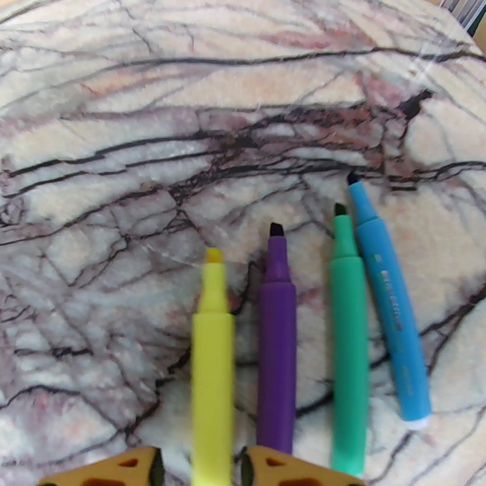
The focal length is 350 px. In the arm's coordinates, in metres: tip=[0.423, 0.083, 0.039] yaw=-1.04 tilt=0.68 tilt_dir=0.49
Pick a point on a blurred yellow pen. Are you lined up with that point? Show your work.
Blurred yellow pen: at (213, 347)
Where the gripper would land if lowered straight down: (207, 414)
Offset right in the image ≈ 0.003 m
Offset up in the image ≈ 0.025 m
Image right, in the arm's axes = (cos(yaw), sin(yaw)) = (cos(-1.04), sin(-1.04)) = (0.506, -0.862)
Image up, in the arm's axes = (-sin(yaw), cos(yaw)) = (0.862, 0.506)
Move = offset right × image right + offset up × image up = 0.003 × (0.506, -0.862) + 0.025 × (0.862, 0.506) = (0.023, 0.010) m
Target = tip + move = (0.423, 0.083) + (0.023, 0.010) = (0.446, 0.093) m
Length of the move = √(0.023² + 0.010²) = 0.025 m
Lined up (within 0.02 m)? 0.025 ≥ 0.02, so no
